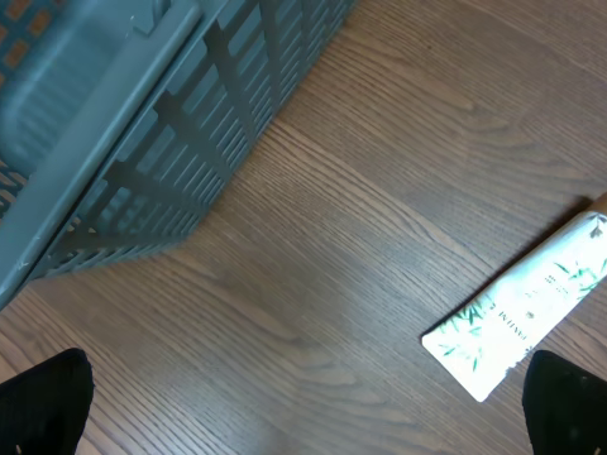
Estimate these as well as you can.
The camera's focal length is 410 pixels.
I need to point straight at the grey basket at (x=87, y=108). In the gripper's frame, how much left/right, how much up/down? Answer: It's 73 millimeters left and 48 millimeters up in the gripper's frame.
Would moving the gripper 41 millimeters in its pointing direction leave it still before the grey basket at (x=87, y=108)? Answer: Yes
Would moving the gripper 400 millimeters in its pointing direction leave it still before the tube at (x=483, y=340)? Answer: No
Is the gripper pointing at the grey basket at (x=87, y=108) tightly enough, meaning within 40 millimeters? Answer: No
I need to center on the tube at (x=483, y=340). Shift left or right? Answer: Going by the photo, right.
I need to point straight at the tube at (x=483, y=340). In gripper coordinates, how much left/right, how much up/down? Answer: The sideways and vertical offset from the gripper's axis to the tube at (x=483, y=340) is 160 millimeters right and 174 millimeters down.
